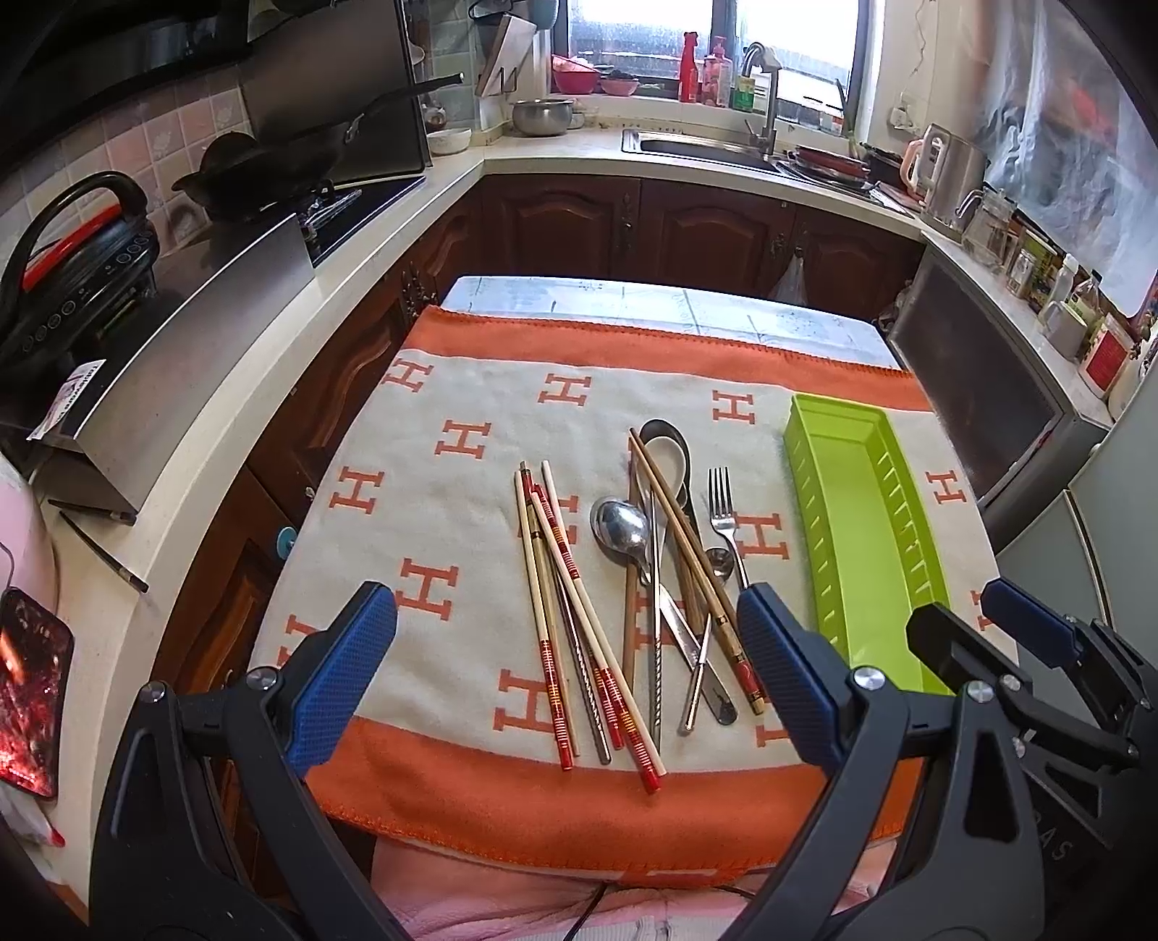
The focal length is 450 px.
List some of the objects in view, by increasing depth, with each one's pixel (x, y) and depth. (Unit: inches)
- wooden chopstick: [651, 767]; 8.4 in
- orange and white tablecloth: [450, 747]; 8.9 in
- wooden chopstick: [560, 728]; 9.3 in
- wooden chopstick: [721, 607]; 11.0 in
- metal spoon: [722, 560]; 12.0 in
- green plastic tray: [873, 559]; 12.1 in
- wooden chopstick: [544, 571]; 12.1 in
- metal spoon: [619, 526]; 12.9 in
- silver fork: [723, 521]; 13.3 in
- black wok: [237, 176]; 17.0 in
- silver metal pot: [551, 116]; 35.9 in
- pink plastic bowl: [575, 82]; 39.6 in
- pink plastic bowl: [614, 87]; 39.8 in

